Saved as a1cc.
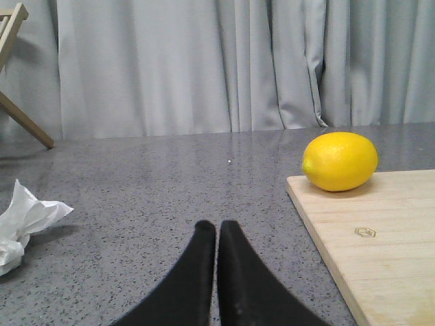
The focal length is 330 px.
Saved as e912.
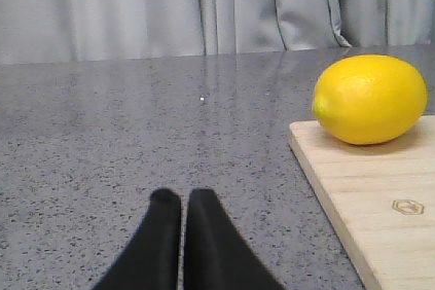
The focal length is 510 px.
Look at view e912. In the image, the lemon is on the right.
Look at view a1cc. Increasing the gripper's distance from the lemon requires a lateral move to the left.
